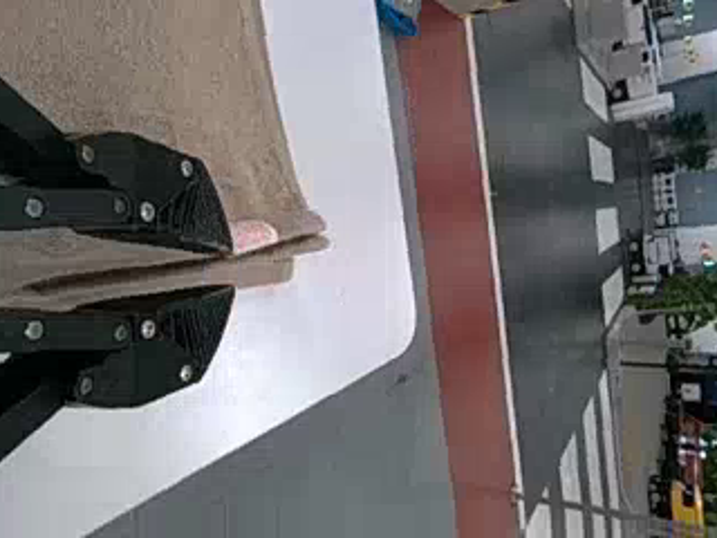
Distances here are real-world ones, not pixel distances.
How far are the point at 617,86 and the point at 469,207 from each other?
22.092ft

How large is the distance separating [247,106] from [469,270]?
2.496 m

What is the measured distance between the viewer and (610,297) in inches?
248.59

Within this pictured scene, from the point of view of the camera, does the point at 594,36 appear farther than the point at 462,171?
Yes

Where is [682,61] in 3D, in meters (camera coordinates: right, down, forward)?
(7.701, -4.945, 10.886)

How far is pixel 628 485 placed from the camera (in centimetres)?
601.8

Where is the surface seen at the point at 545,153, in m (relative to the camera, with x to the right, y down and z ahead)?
(1.641, -1.013, 4.135)

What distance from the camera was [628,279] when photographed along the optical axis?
308.11 inches

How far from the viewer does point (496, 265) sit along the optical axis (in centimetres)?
305.8

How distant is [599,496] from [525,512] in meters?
2.321

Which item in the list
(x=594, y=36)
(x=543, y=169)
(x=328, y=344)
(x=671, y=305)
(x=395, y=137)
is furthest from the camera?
(x=671, y=305)

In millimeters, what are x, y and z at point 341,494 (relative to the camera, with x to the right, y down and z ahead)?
(-55, 774, 1680)

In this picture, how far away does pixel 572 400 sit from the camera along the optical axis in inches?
170.59

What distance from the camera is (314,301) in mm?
356

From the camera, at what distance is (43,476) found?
22.2 cm

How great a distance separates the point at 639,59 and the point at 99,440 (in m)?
8.736

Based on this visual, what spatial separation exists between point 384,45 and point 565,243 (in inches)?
124.98

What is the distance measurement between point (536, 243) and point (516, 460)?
1648mm

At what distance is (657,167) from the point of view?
38.071 ft

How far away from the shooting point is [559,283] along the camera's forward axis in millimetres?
4234

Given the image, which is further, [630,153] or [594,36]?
[630,153]

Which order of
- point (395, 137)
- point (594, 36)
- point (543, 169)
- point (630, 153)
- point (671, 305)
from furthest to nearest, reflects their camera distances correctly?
point (630, 153) → point (671, 305) → point (594, 36) → point (543, 169) → point (395, 137)

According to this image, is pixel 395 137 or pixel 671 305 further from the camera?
pixel 671 305
